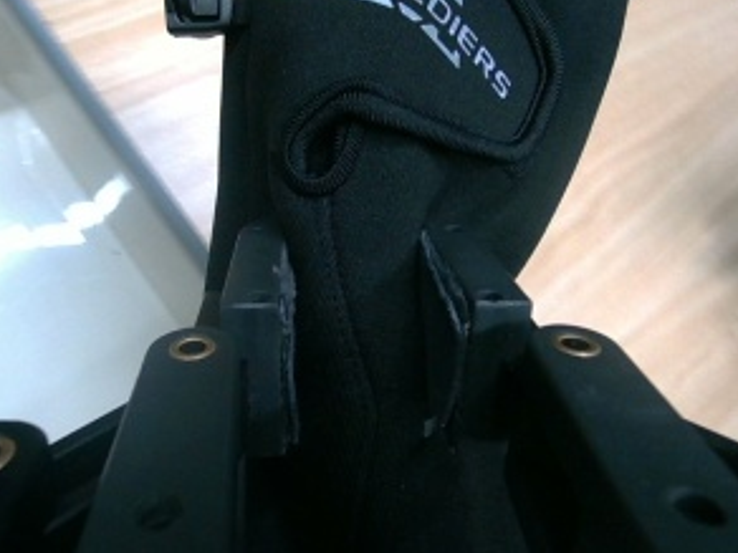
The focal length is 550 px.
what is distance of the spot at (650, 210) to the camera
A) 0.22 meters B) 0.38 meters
B
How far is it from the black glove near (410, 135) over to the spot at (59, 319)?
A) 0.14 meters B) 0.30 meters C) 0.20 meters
C
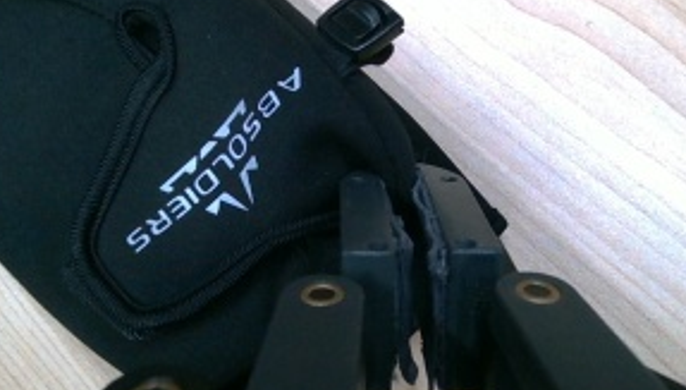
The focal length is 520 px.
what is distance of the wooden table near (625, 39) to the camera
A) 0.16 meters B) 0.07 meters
A
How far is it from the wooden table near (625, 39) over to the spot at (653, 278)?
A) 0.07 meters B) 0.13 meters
A
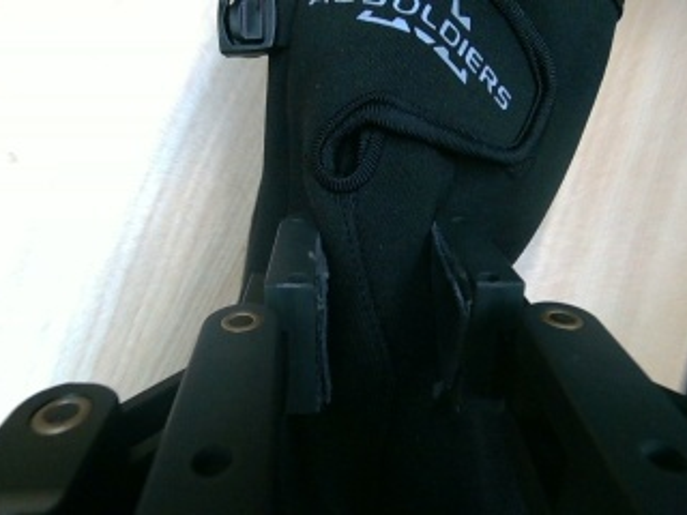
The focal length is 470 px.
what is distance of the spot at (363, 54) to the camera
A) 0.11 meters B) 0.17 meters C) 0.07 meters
A
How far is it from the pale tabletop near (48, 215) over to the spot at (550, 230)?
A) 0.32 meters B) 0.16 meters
B
